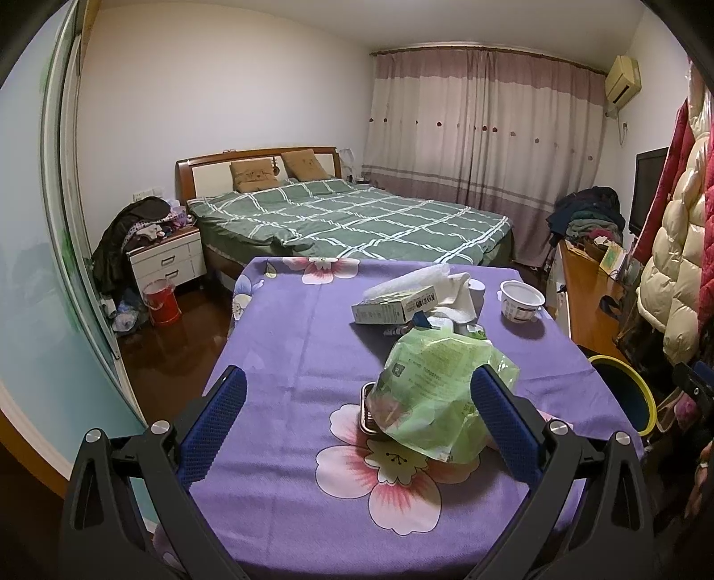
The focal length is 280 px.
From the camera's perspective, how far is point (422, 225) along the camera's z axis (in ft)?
5.39

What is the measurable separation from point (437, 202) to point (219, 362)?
2.42 meters

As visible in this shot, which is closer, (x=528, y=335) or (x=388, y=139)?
(x=528, y=335)

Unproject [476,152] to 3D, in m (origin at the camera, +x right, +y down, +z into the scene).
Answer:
(1.405, -1.627, 2.630)

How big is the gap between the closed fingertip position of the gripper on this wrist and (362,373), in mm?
231

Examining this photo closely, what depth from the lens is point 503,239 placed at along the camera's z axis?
1.71 meters

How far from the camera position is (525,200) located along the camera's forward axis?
246.9 centimetres

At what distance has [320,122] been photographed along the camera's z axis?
8.883 ft

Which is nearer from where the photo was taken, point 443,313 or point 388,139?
point 443,313

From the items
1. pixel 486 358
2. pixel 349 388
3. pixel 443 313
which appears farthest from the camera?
pixel 443 313

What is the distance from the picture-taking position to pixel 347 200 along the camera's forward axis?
2295mm

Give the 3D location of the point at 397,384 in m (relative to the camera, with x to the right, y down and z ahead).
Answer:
(0.043, 0.088, 0.256)

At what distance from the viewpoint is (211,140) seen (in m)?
1.90

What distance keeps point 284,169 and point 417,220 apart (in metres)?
1.57

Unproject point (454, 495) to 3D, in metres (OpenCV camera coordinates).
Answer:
(0.098, 0.195, 0.200)

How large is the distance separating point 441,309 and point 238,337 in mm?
312

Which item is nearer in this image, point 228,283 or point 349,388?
point 349,388

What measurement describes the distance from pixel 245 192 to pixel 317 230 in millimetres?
1088

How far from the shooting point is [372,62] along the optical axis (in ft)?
9.28

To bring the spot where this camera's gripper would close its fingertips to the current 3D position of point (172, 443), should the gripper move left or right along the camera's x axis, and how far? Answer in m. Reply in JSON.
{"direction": "left", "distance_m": 0.055}

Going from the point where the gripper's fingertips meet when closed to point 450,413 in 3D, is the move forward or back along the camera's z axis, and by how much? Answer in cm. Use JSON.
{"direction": "forward", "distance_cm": 8.9}

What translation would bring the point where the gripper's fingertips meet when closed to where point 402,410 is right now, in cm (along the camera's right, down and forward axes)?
(4.7, 7.7, 11.3)

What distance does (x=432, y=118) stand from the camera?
2759mm

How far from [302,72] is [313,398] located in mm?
3235

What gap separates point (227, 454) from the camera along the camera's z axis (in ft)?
0.75

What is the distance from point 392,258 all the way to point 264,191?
1.49 meters

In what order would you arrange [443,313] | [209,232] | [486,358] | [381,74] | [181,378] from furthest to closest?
[381,74] → [209,232] → [181,378] → [443,313] → [486,358]
